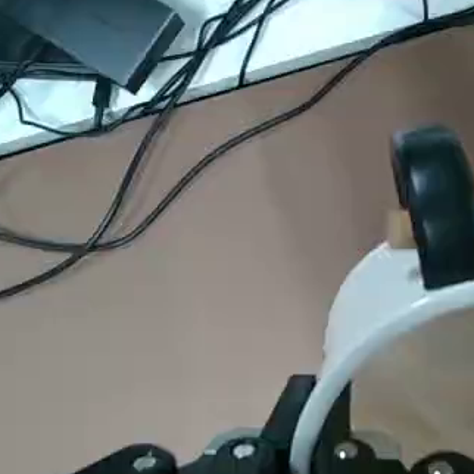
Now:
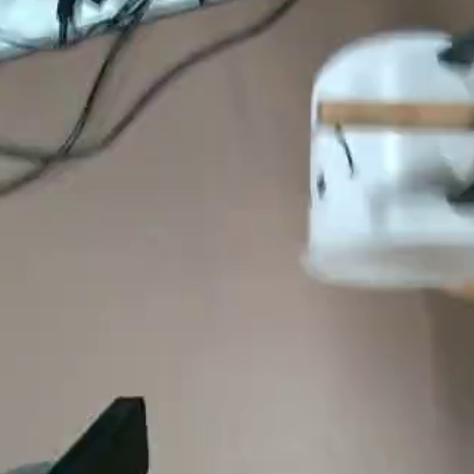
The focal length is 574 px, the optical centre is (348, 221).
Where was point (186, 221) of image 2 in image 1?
[221, 316]
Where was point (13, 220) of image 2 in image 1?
[39, 314]
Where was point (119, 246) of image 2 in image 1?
[150, 344]
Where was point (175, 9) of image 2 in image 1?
[214, 90]
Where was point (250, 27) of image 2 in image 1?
[292, 107]
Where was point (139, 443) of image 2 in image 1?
on the gripper
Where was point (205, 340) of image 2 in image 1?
hidden
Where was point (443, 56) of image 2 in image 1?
moved
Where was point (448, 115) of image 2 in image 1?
moved
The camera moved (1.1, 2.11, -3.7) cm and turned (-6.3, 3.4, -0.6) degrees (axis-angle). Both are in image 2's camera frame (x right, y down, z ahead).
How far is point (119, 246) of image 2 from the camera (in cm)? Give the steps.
Same point in image 1: (150, 344)
Lens distortion: small
Corrected for the turn = (150, 344) rotated by (6.3, -3.4, 0.6) degrees = (114, 279)
Parallax in y = 279 − 246 = 33 px
Pixels from centre = 279 − 221 = 58 px
Depth = (focal length × move down − pixels from centre × move ahead) ÷ parallax = (574 × 2.11 − 58 × (-3.7)) ÷ 33 = (1211.14 − (-214.6)) ÷ 33 = 1425.74 ÷ 33 = 43.2 cm
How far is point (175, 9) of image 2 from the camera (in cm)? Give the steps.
Same point in image 1: (214, 90)
Lens distortion: small
Corrected for the turn = (214, 90) rotated by (6.3, -3.4, 0.6) degrees = (174, 17)
Parallax in y = 17 − 9 = 8 px, too small to triangulate
Depth by eye ≈ 43.2 cm
